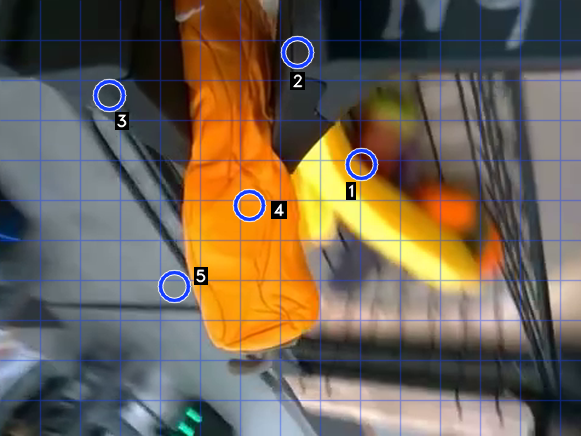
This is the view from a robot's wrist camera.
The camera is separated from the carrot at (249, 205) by 89 millimeters.
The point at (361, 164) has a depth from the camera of 265 millimeters.
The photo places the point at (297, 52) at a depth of 61 millimeters.
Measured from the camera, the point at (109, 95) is 64 millimeters away.
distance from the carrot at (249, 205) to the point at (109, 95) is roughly 37 millimeters
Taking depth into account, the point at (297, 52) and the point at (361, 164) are 209 millimeters apart.
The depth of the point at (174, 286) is 2106 millimeters.
